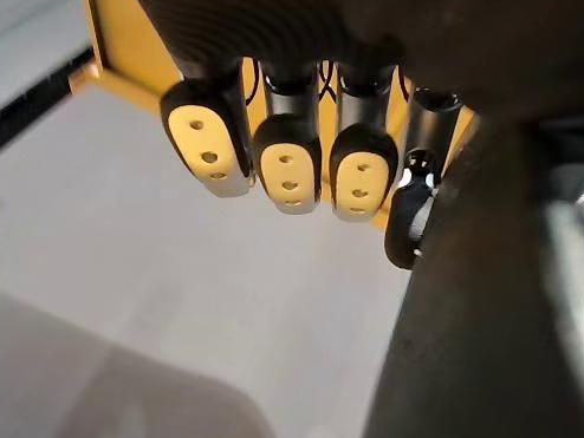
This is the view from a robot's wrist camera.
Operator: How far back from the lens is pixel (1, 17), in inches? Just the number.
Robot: 37.3
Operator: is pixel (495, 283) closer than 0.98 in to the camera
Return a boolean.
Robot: False
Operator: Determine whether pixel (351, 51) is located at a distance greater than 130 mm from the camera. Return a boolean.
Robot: False
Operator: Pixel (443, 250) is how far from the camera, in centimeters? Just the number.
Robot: 6.4
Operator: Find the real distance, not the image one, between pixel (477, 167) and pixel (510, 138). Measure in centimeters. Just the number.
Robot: 0.8
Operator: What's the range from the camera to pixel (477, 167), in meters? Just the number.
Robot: 0.069
